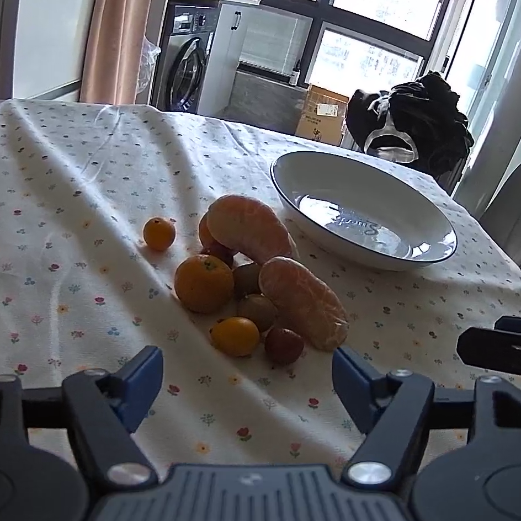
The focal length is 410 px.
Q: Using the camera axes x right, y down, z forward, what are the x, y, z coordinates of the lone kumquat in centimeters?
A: (-6.8, -1.7, 30.3)
